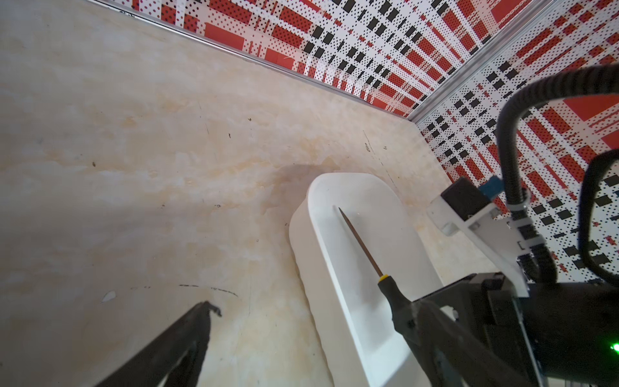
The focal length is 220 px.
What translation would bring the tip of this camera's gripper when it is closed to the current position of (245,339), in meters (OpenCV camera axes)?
(-0.055, 0.067, 0.088)

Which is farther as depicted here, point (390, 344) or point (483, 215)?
point (390, 344)

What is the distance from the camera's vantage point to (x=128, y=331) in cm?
14.9

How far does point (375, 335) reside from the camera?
247mm

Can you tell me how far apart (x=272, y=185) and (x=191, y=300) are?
0.148 metres

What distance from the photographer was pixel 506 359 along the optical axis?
0.140m

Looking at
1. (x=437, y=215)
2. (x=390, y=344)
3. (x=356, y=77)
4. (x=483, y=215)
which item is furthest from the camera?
(x=356, y=77)

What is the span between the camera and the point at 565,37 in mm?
518

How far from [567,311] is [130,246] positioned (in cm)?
31.0

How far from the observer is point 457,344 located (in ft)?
0.227

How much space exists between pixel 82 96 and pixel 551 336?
0.420 metres

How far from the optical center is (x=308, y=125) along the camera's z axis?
16.03 inches

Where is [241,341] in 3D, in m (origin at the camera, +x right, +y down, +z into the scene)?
(-0.058, 0.118, 0.181)

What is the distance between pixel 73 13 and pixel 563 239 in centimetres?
99.8

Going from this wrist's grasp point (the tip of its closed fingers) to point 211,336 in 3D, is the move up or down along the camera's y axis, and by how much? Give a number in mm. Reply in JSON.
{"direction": "down", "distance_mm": 57}

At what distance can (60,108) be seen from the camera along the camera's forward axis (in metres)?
0.196

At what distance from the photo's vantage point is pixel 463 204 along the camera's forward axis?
0.614 ft

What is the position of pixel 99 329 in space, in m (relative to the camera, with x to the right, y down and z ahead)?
(-0.140, 0.085, 0.142)

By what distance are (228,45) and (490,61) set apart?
28.85 inches

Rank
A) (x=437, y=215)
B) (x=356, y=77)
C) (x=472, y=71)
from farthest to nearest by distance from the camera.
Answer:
1. (x=472, y=71)
2. (x=356, y=77)
3. (x=437, y=215)

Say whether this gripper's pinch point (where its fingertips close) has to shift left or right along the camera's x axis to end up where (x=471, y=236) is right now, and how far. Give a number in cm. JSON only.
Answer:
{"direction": "right", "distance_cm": 13.4}

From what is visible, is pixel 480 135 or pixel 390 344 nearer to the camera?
pixel 390 344

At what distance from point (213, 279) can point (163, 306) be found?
0.039m

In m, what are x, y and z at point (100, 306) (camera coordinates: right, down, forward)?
(-0.144, 0.074, 0.148)

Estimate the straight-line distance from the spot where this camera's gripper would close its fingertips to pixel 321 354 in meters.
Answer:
0.149

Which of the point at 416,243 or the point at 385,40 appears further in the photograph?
the point at 385,40

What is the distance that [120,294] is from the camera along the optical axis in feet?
0.511
